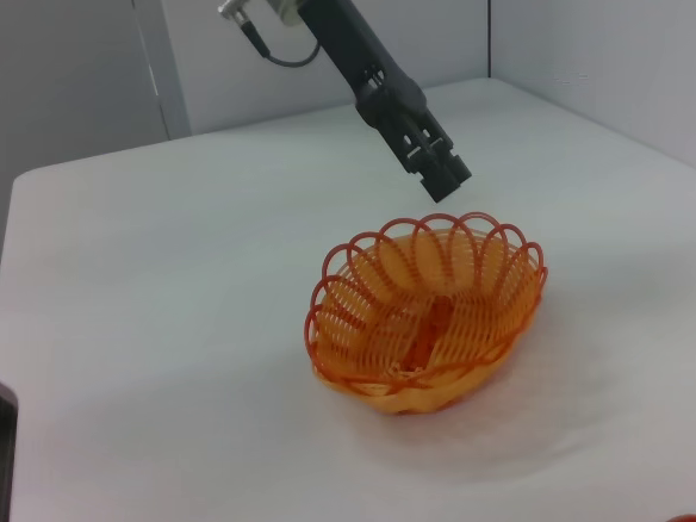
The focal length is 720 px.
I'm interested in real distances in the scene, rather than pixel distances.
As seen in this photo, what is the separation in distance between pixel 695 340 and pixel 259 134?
0.56 m

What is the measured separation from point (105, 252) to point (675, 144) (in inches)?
19.80

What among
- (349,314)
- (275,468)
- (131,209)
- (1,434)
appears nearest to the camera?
(275,468)

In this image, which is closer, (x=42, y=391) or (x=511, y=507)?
(x=511, y=507)

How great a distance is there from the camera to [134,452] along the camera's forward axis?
1.300 ft

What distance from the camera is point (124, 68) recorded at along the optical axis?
3.461 feet

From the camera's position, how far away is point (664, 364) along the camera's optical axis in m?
0.41

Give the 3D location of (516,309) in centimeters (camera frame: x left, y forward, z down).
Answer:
(-10.0, 42.7, 2.9)

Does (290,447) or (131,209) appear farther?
(131,209)

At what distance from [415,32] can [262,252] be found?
0.42 meters

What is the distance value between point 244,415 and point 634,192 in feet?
1.25

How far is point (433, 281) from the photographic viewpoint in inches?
18.37

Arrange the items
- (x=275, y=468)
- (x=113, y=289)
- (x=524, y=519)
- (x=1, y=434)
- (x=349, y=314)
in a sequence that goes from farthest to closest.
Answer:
(x=1, y=434) > (x=113, y=289) > (x=349, y=314) > (x=275, y=468) > (x=524, y=519)

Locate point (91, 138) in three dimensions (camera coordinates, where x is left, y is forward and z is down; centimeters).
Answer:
(37.1, 106.4, -17.7)

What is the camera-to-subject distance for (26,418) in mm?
432

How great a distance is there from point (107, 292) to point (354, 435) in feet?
0.85

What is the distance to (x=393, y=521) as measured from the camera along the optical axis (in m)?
0.33

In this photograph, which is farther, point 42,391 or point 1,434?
point 1,434

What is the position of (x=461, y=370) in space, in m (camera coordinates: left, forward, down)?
(-0.059, 0.373, 0.057)

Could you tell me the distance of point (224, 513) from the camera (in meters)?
0.35

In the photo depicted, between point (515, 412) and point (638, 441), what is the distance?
62mm

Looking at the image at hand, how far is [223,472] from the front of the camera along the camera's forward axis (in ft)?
1.23

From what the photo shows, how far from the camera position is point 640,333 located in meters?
0.43
